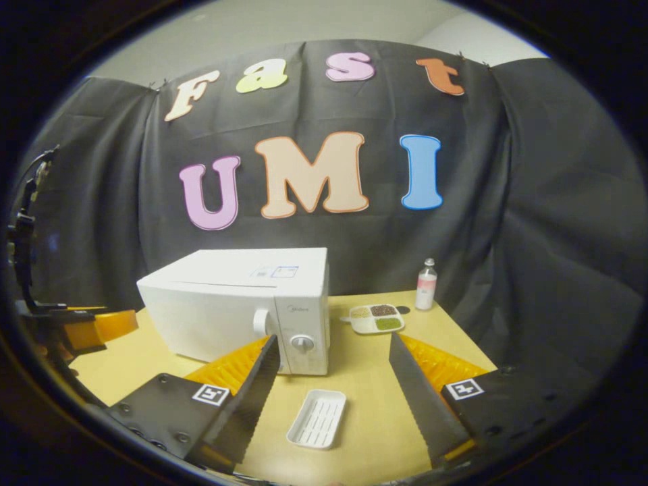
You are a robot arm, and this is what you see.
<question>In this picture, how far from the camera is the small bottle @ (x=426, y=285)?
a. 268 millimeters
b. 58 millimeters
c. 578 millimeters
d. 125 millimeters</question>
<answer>c</answer>
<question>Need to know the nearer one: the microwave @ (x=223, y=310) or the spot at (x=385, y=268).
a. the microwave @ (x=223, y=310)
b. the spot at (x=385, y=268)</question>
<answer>a</answer>
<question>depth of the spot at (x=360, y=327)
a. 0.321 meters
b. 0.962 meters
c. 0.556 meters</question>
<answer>c</answer>
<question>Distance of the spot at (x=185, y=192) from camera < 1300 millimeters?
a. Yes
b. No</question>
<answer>a</answer>
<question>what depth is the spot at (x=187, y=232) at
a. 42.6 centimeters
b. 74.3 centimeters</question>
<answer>b</answer>
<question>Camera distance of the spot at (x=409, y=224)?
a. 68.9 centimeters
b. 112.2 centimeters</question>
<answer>a</answer>
